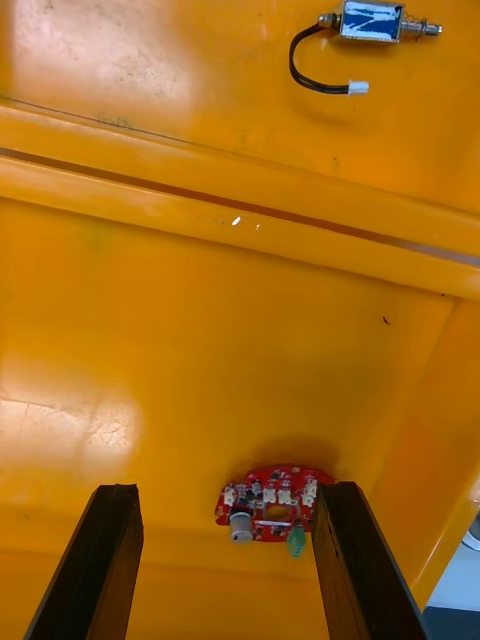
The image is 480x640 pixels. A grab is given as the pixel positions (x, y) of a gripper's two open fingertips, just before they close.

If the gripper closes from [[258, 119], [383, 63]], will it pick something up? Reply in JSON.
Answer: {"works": true}

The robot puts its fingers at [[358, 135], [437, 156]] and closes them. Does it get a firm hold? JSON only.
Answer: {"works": false, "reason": "misses"}

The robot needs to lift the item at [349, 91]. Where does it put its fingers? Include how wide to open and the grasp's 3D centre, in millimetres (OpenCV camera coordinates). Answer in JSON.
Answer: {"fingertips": [[276, 82], [363, 101]], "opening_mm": 45, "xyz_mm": [44, -107, 192]}

